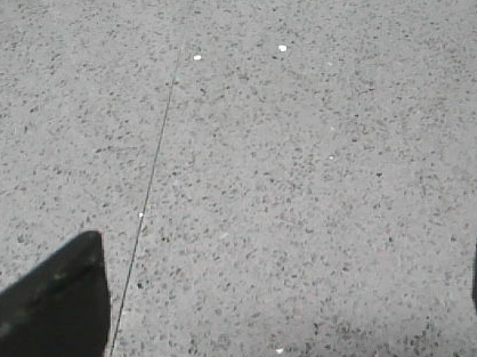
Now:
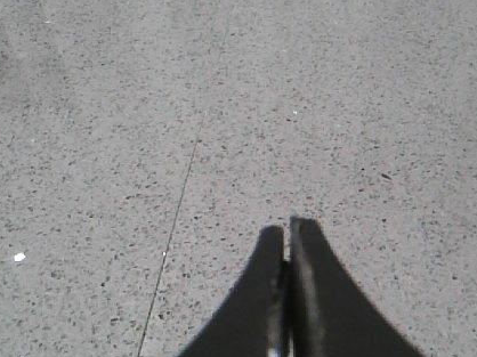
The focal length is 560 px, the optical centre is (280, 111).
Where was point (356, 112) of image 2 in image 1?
[350, 47]
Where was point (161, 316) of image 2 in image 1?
[140, 285]
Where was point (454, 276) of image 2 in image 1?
[453, 236]
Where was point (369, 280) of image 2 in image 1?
[362, 242]
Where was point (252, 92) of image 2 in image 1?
[234, 24]
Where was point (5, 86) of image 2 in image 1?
out of view
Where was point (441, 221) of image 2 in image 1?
[440, 175]
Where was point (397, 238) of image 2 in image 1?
[393, 195]
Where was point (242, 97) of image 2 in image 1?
[222, 30]
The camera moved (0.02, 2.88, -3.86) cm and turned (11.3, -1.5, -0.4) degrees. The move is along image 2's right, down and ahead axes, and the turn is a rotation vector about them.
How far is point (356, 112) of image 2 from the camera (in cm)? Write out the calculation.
Match in image 1: (350, 47)
Lens distortion: small
Without the rotation = (350, 47) rotated by (-11.3, 1.5, 0.4) degrees = (365, 158)
Shift in y = 158 − 112 = 46 px
Pixels from centre = 158 − 111 = 47 px
Depth = (focal length × move down − pixels from centre × move ahead) / shift = (560 × 2.88 − 47 × (-3.86)) / 46 = (1612.8 − (-181.42)) / 46 = 1794.22 / 46 = 39.0 cm
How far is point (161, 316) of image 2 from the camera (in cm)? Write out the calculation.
Match in image 1: (140, 285)
Lens distortion: small
Without the rotation = (140, 285) rotated by (-11.3, 1.5, 0.4) degrees = (142, 413)
Shift in y = 413 − 316 = 97 px
Pixels from centre = 413 − 111 = 302 px
Depth = (focal length × move down − pixels from centre × move ahead) / shift = (560 × 2.88 − 302 × (-3.86)) / 97 = (1612.8 − (-1165.72)) / 97 = 2778.52 / 97 = 28.6 cm
